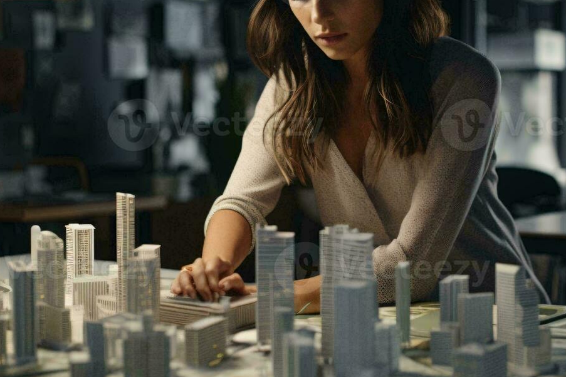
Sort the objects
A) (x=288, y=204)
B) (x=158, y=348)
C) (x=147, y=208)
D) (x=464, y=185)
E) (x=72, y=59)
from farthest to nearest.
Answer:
(x=72, y=59) → (x=147, y=208) → (x=288, y=204) → (x=464, y=185) → (x=158, y=348)

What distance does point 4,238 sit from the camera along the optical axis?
3.36 meters

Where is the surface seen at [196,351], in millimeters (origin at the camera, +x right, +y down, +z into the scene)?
(-100, 189, 1031)

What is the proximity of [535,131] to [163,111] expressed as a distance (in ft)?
10.1

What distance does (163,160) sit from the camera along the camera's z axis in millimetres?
5089

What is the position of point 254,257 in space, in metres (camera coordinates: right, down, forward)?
(-0.08, 0.19, 2.39)

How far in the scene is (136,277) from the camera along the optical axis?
115 centimetres

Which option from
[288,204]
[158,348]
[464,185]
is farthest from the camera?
[288,204]

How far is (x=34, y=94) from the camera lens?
4486mm

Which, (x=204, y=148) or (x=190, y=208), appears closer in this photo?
(x=190, y=208)

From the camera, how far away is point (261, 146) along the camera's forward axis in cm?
182

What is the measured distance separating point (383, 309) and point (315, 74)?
1.97ft

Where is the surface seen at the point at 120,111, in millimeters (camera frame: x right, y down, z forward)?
(-912, -432, 4946)

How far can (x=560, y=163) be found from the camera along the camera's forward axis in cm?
663

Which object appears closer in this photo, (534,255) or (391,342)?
(391,342)

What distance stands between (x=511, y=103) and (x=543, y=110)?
26cm

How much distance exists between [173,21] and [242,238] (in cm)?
367

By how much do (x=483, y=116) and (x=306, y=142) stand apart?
377 millimetres

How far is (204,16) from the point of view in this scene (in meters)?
5.35

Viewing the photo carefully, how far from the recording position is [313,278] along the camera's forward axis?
149cm

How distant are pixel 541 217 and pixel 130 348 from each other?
2.19 m

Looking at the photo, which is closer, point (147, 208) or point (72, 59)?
point (147, 208)

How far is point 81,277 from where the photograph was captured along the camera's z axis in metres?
1.42
